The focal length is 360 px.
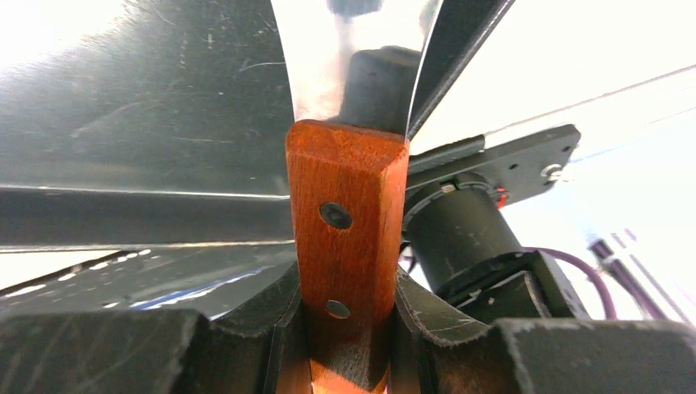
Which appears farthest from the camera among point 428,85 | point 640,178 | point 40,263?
point 640,178

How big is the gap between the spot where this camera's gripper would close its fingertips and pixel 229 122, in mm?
81

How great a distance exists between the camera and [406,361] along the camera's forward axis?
2.99 inches

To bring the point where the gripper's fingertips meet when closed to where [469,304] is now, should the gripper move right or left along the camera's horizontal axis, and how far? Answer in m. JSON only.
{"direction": "right", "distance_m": 0.061}

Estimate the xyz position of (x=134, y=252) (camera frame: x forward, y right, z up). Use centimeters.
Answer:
(20.7, -12.9, -2.9)

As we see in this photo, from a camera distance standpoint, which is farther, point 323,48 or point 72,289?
point 72,289

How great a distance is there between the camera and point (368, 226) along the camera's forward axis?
7.2 cm

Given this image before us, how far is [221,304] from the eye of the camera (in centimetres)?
28.5

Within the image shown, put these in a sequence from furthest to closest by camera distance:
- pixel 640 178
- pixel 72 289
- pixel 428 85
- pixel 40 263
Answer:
pixel 640 178 > pixel 72 289 > pixel 40 263 > pixel 428 85

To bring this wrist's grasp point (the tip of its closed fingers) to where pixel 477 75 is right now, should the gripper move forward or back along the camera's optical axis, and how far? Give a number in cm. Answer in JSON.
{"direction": "forward", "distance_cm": 3.0}

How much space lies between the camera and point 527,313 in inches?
6.08

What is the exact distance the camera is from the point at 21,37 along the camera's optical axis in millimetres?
107

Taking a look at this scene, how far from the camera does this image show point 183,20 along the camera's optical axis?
4.60 inches

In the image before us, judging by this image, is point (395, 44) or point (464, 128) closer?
point (395, 44)

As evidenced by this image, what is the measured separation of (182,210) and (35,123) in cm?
6.8

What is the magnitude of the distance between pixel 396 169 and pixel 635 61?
0.737ft

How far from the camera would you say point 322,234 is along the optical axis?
7.7cm

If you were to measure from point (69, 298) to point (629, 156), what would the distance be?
436 millimetres

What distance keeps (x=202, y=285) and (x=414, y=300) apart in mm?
208

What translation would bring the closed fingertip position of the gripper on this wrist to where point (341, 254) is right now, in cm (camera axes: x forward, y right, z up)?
(-7.0, -0.1, 1.5)

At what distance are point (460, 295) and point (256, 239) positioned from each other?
0.391 ft

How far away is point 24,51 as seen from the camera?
11.0 cm

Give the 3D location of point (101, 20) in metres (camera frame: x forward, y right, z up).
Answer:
(0.110, -0.079, 0.057)

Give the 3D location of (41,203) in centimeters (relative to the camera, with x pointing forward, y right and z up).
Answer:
(15.3, -13.6, 0.0)

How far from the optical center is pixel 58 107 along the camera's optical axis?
127mm

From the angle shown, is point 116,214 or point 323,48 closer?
point 323,48
